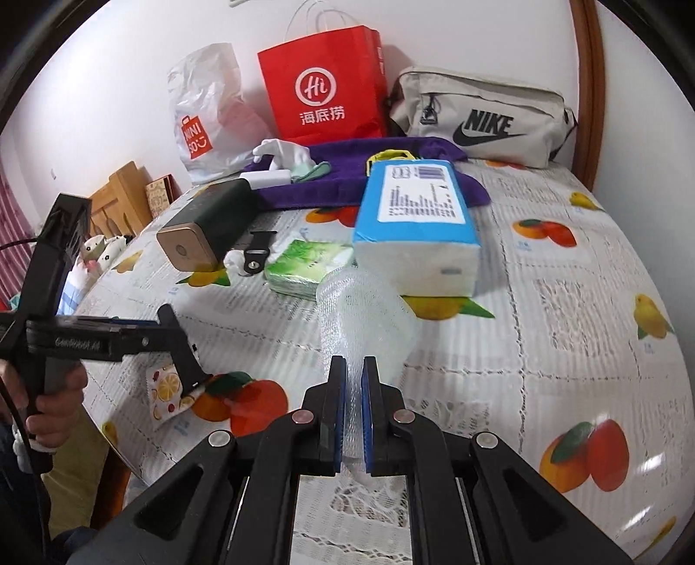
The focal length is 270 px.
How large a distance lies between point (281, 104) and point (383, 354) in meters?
0.555

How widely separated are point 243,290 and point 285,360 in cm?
9.9

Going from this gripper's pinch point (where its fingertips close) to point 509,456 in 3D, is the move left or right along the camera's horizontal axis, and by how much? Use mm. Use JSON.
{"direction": "right", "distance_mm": 42}

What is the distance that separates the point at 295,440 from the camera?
0.067m

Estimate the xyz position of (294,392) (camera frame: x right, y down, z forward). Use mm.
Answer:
(-39, 64, 167)

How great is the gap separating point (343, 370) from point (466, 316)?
12.1 cm

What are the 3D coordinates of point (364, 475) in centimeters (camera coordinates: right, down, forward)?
(0.6, 9.9, 12.3)

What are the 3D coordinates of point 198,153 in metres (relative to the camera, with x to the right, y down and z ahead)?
(-0.349, -0.321, 0.466)

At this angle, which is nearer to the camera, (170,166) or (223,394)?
(223,394)

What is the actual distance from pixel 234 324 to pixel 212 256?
0.338 feet

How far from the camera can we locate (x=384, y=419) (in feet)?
0.259

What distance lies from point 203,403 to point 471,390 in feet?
0.616

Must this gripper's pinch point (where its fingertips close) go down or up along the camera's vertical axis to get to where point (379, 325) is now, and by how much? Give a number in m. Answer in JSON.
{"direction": "up", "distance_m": 0.021}

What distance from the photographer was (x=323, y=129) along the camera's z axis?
46.8cm

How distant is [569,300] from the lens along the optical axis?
17.6cm

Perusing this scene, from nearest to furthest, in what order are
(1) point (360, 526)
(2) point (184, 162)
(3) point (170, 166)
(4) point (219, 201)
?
(1) point (360, 526) → (4) point (219, 201) → (2) point (184, 162) → (3) point (170, 166)

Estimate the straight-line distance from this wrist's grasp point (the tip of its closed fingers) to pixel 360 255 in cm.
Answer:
8.7

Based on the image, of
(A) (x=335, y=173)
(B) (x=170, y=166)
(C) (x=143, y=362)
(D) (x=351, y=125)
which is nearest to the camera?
(C) (x=143, y=362)

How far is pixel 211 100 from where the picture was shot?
1.244ft

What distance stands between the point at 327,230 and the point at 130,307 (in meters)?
0.281

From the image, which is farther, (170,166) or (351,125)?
(170,166)

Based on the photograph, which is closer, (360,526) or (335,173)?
(360,526)

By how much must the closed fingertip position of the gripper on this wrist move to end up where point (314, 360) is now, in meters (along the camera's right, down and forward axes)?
(-0.028, 0.009, 0.053)

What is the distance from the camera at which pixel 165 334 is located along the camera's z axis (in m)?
0.158

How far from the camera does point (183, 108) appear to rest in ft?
1.253

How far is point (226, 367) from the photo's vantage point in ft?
0.613

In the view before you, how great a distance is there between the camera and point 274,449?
6.1 cm
